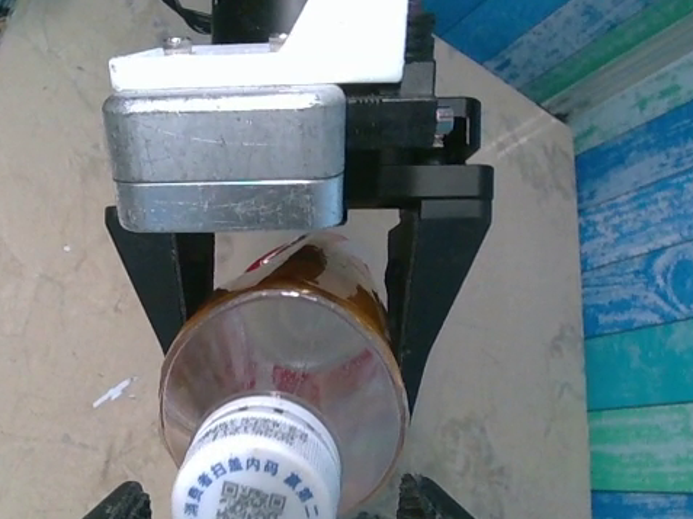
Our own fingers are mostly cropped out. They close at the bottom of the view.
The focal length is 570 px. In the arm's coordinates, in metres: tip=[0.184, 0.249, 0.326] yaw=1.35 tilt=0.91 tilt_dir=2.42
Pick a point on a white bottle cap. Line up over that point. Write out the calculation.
White bottle cap: at (256, 513)
Going straight down, the gripper lands at: (271, 507)
Error right in the picture ≈ -0.001 m
Error up in the picture ≈ -0.001 m
Picture right, in the arm's axes = (cos(yaw), sin(yaw)) = (cos(1.35), sin(1.35)) = (0.219, 0.976)
Picture up, in the arm's axes = (-sin(yaw), cos(yaw)) = (-0.976, 0.219)
Move = error right × picture right + error up × picture up = -0.001 × (0.219, 0.976) + (-0.001) × (-0.976, 0.219) = (0.001, -0.001) m
New position = tip + move = (0.184, 0.249) + (0.001, -0.001) = (0.185, 0.248) m
Distance to move = √(0.001² + (-0.001)²) = 0.001 m
Lined up before moving (within 0.02 m)? 0.001 < 0.02, so yes
